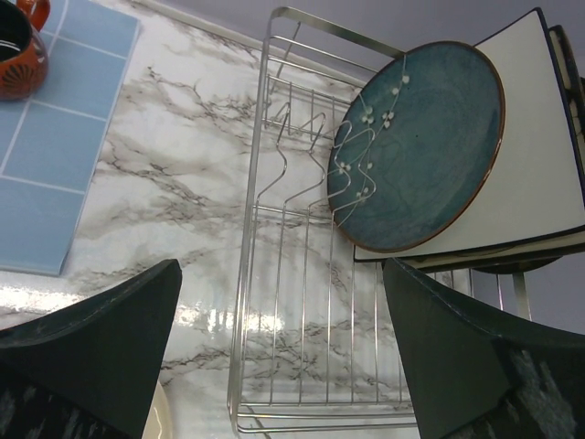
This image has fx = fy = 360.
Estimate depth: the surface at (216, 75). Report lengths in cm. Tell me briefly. The camera is 43.9 cm from the surface at (216, 75).
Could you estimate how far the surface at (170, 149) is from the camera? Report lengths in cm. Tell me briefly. That's 39.1 cm.
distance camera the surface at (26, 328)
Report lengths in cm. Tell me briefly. The surface at (26, 328) sits about 8.0 cm away.
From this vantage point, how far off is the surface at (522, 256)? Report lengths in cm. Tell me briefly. 30.2 cm or so.
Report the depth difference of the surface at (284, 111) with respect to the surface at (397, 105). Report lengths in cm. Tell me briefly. by 7.5 cm
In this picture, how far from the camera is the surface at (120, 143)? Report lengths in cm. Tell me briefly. Depth: 37.2 cm.
